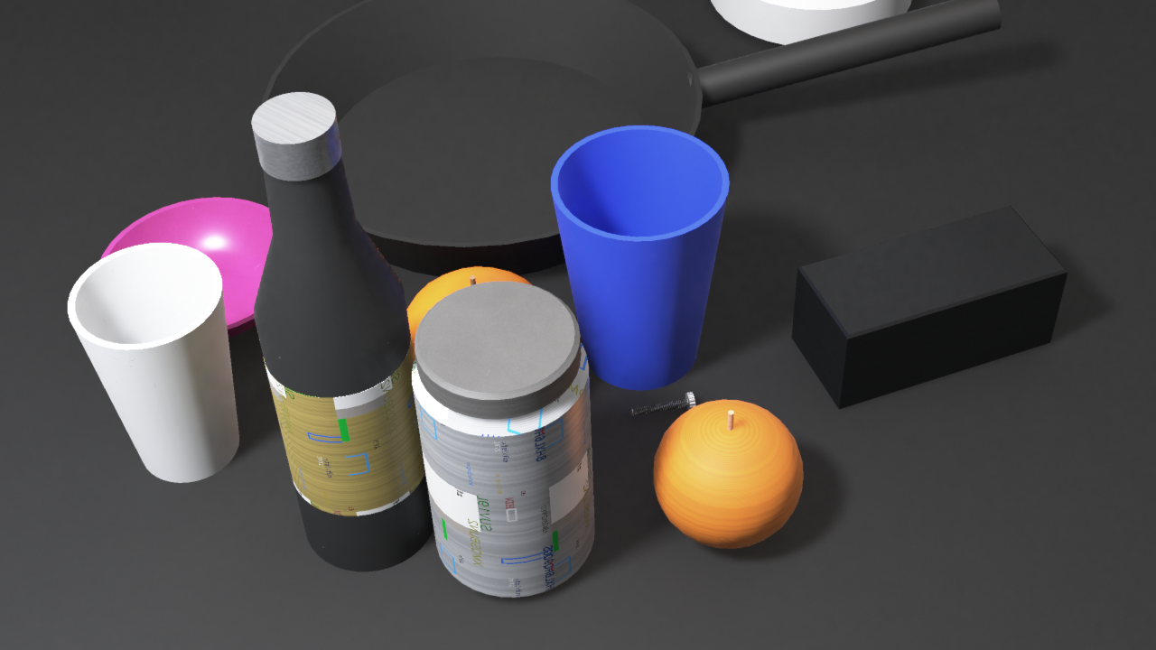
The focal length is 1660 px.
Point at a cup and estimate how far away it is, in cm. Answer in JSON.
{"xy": [171, 373], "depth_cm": 71.5}
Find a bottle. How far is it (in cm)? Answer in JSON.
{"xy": [337, 349], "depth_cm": 63.8}
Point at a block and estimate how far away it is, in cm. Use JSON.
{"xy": [926, 305], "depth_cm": 77.2}
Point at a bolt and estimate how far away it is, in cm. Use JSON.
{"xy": [666, 405], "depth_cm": 79.3}
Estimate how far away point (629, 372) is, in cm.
79.8
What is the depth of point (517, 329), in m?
0.66
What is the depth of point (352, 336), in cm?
63.8
